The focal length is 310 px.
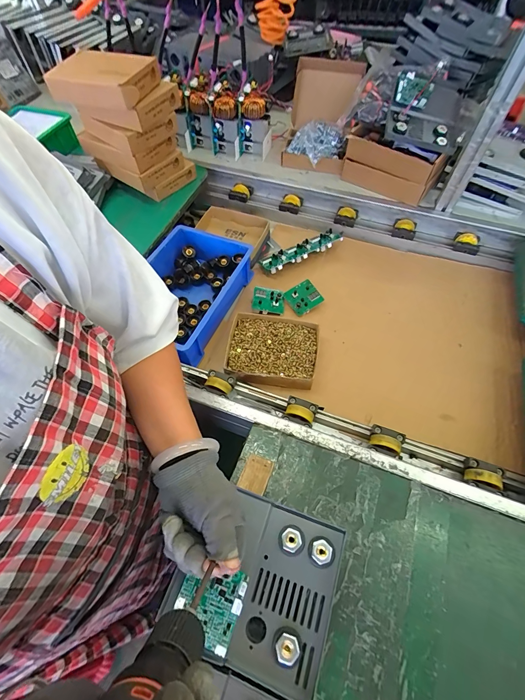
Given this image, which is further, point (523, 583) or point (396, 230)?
point (396, 230)

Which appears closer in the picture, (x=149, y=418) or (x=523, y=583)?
(x=149, y=418)

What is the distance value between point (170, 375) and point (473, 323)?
0.638 m

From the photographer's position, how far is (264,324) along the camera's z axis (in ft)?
2.084

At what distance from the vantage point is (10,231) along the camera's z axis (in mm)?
177

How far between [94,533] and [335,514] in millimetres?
306

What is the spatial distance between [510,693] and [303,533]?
263 millimetres

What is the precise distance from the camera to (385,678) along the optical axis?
1.106 feet

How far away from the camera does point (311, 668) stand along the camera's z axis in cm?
31.7

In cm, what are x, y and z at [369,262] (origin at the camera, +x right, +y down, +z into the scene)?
(26.8, -21.9, 78.0)

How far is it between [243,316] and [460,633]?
1.821ft

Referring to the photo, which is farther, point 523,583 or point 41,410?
point 523,583

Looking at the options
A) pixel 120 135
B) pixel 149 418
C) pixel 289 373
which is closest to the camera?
pixel 149 418

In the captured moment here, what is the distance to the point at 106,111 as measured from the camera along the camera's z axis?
62.4cm

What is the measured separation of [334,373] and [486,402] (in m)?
0.274

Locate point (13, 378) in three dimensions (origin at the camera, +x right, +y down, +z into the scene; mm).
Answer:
(-135, 15, 170)

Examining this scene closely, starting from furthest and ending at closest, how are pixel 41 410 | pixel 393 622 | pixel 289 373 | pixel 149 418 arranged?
pixel 289 373 > pixel 393 622 > pixel 149 418 > pixel 41 410

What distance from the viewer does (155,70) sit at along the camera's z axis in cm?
62.8

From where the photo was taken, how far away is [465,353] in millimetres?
626

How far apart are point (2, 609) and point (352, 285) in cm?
73.8

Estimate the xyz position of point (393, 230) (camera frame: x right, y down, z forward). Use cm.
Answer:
(33.0, -30.1, 78.7)

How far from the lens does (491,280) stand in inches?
28.89

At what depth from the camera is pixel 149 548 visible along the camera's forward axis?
0.369 metres
